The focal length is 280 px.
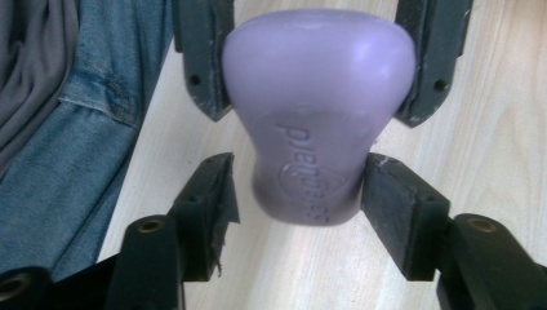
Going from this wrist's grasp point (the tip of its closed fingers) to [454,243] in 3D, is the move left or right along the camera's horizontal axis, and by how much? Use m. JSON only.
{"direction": "right", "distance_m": 0.031}

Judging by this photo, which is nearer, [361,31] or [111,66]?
[361,31]

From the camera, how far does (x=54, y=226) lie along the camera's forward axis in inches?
8.67

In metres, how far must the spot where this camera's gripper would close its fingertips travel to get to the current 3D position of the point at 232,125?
0.098

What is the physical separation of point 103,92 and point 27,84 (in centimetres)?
5.8

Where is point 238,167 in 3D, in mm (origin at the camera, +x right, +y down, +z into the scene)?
(-25, 9, 198)

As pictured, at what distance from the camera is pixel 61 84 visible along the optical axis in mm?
210

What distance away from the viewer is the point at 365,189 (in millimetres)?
89

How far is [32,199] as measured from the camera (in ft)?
0.708

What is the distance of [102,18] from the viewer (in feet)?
0.677

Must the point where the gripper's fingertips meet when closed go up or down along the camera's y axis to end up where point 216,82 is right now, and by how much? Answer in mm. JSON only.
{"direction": "up", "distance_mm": 28}

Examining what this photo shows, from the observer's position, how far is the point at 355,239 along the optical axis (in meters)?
0.194

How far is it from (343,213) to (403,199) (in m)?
0.022

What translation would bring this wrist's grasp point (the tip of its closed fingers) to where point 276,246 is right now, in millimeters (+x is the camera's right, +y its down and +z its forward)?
(-6, 58, 85)

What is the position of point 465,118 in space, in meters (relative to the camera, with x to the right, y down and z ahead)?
(0.131, -0.025, 0.190)

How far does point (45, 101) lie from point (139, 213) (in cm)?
11.2

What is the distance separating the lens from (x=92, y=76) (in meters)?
0.207

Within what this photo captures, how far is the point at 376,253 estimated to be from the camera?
19.4 cm

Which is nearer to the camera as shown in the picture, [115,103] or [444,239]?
[444,239]

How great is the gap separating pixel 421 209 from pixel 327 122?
30 millimetres

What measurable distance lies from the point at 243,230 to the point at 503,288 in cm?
16.7

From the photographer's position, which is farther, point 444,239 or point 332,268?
point 332,268

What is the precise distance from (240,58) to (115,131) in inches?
7.15

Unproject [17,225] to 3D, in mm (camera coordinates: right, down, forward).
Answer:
(-201, 56, 219)

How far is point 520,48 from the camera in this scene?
0.188m
